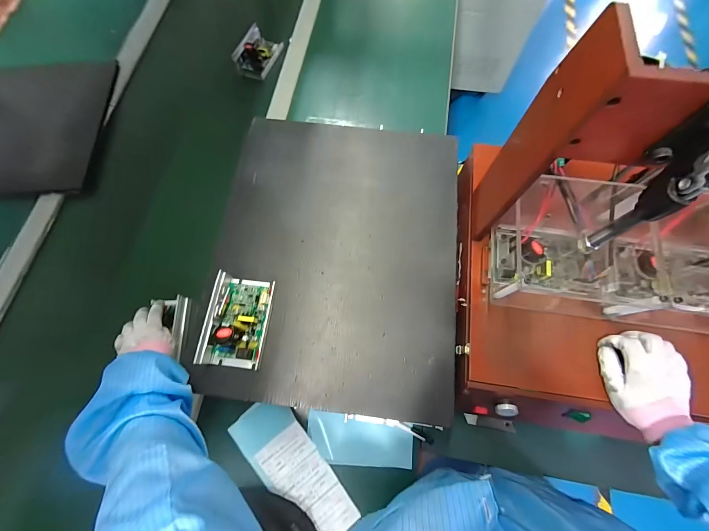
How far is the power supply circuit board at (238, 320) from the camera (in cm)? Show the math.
Opposite edges: (245, 279), (224, 366)
Real span ≈ 13.1 cm
Span in the image = √((245 − 224)² + (366 − 279)²) = 89 px
Focal length ≈ 300 px
Distance = focal length × real span / span in the image = 300 × 13.1 / 89 = 44.2 cm
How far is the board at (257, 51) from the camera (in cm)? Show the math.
Opposite edges: (255, 23), (262, 80)
Real span ≈ 14.8 cm
Span in the image = √((262 − 255)² + (80 − 23)²) = 57 px
Distance = focal length × real span / span in the image = 300 × 14.8 / 57 = 77.9 cm
